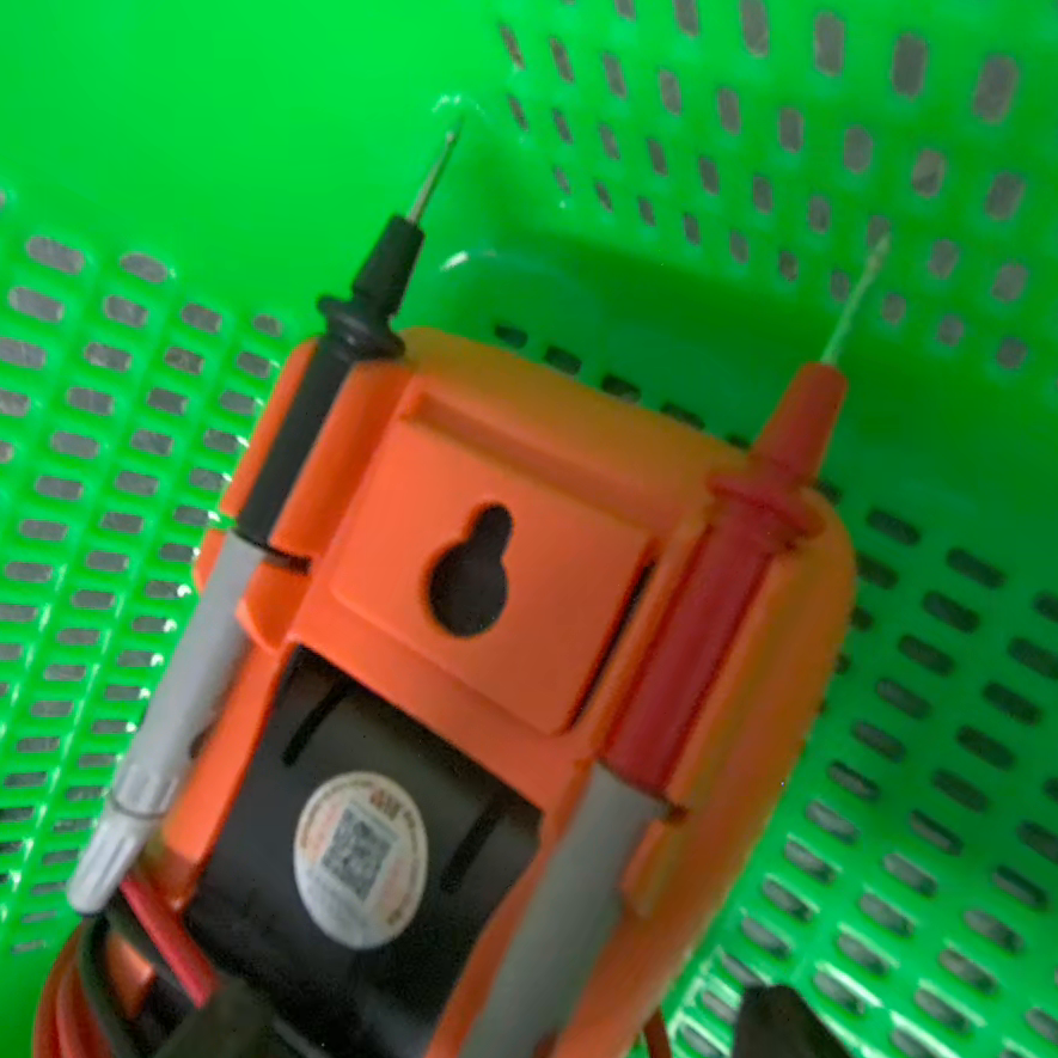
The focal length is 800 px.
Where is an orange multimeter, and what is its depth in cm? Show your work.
Pixel: (502, 585)
Edge pixels: (164, 668), (749, 849)
Size in pixels = sqrt((749 - 164)**2 + (849 - 668)**2) = 612 px
Real size ~ 7.7 cm
Depth = focal length * real size / size in pixels = 800 * 7.7 / 612 = 10.1 cm
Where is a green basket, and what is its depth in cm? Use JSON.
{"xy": [32, 153], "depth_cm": 10.2}
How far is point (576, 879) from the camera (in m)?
0.081
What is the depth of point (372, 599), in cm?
10.4
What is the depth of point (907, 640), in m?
0.114
